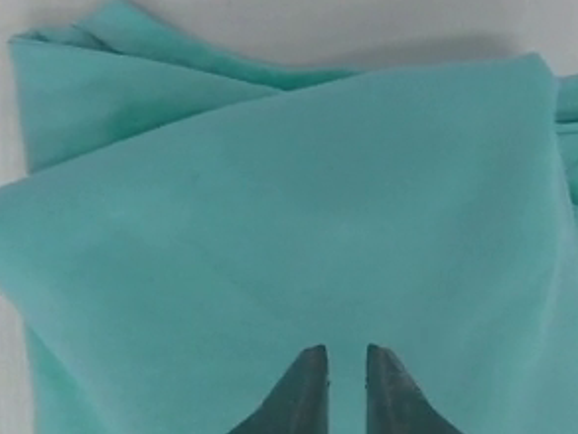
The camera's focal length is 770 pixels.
Question: I'd like the distance from the camera to the spot at (196, 111).
Answer: 25.1 centimetres, roughly.

Question: How far does the camera sit from the spot at (50, 180)?
Answer: Approximately 23.6 centimetres.

Question: what depth is the spot at (154, 101) at
Answer: It's about 25.3 centimetres away.

Question: the depth at the spot at (324, 281)?
Answer: Close to 22.7 centimetres.

Question: Find the real distance, not the image one, between the spot at (363, 16) and the spot at (324, 281).
Answer: roughly 8.5 centimetres

Question: Let me know the depth of the spot at (405, 249).
Answer: The depth is 22.0 centimetres.

Question: Estimate depth: the spot at (429, 251).
Answer: Depth: 21.8 centimetres.

Question: depth of the spot at (363, 16)
Answer: Depth: 24.6 centimetres.

